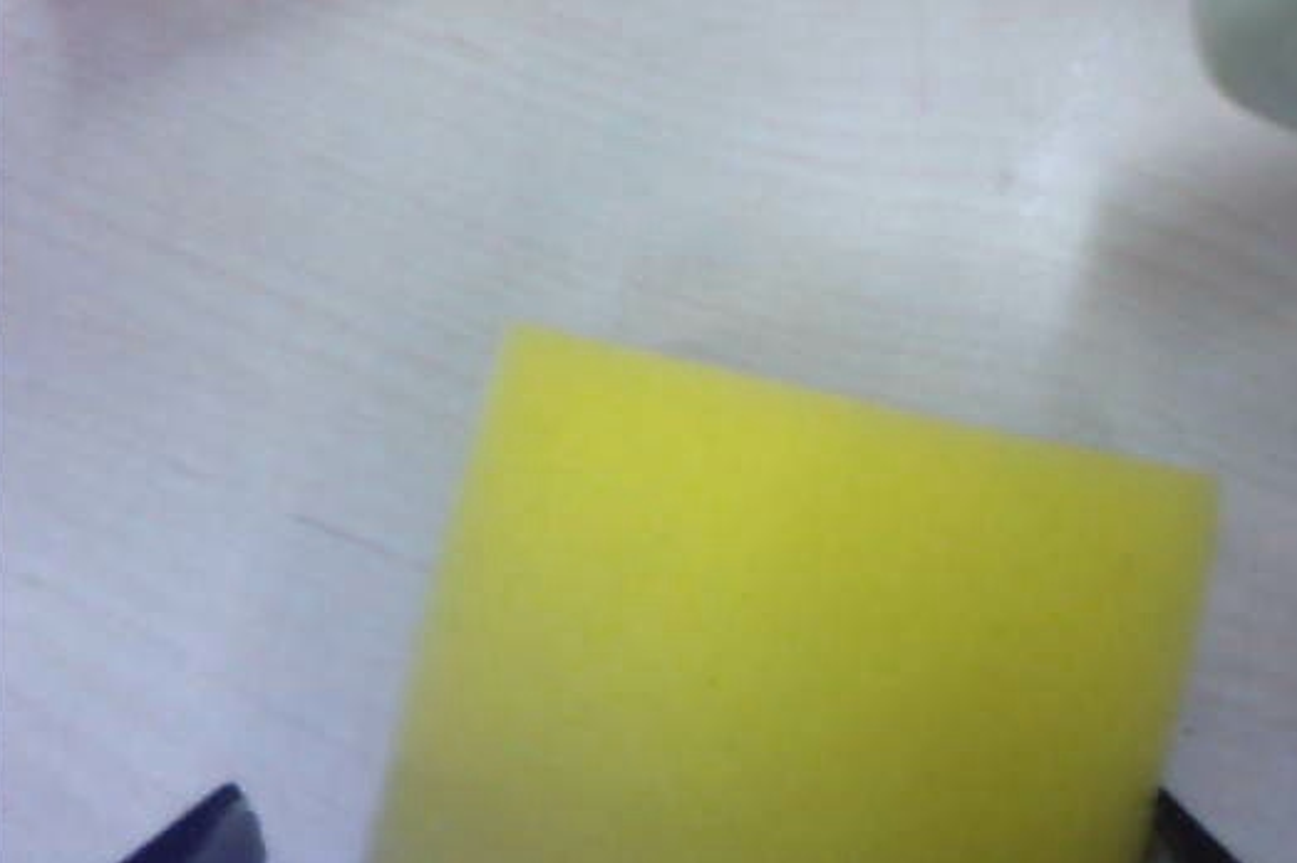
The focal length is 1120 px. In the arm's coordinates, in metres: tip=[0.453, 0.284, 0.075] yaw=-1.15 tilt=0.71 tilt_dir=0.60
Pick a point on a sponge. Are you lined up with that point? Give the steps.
Sponge: at (794, 670)
Going straight down, the gripper lands at: (716, 765)
Gap right in the image ≈ 0.007 m
Gap up in the image ≈ 0.009 m
Image right, in the arm's axes = (cos(yaw), sin(yaw)) = (cos(-1.15), sin(-1.15)) = (0.408, -0.913)
Image up, in the arm's axes = (-sin(yaw), cos(yaw)) = (0.913, 0.408)
Move = gap right × image right + gap up × image up = 0.007 × (0.408, -0.913) + 0.009 × (0.913, 0.408) = (0.011, -0.003) m
Target = tip + move = (0.453, 0.284) + (0.011, -0.003) = (0.464, 0.281) m
Distance to move = √(0.011² + (-0.003)²) = 0.011 m
Lined up (within 0.02 m)? 0.011 < 0.02, so yes
